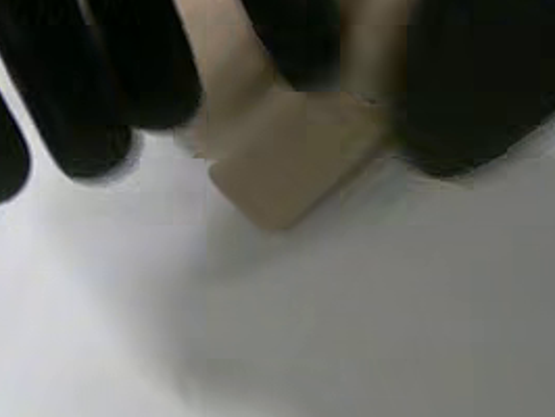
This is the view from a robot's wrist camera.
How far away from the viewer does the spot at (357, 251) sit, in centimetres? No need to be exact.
17 cm or so.
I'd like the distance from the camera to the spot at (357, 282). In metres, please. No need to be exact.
I'd estimate 0.17 m.
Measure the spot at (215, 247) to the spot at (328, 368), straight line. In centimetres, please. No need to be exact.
roughly 5 cm
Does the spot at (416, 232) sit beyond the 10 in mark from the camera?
No
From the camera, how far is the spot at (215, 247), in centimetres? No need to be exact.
Somewhere near 20 cm.
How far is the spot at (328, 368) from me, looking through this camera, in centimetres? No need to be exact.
Somewhere near 16 cm.
